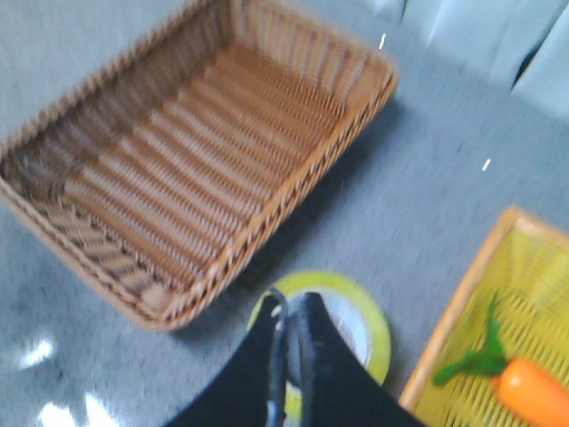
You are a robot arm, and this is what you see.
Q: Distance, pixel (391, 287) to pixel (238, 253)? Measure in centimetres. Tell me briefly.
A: roughly 15.1 cm
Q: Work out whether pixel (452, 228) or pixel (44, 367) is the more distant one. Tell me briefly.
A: Pixel (452, 228) is the more distant one.
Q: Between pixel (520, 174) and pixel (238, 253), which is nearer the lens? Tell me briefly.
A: It's pixel (238, 253).
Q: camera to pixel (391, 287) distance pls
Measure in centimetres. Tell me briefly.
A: The camera is 40.8 cm from pixel (391, 287).
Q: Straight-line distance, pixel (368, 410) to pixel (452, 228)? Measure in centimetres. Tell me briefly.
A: I get 40.3 cm.
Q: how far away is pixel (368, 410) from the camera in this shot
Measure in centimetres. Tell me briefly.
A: I'd estimate 6.7 cm.
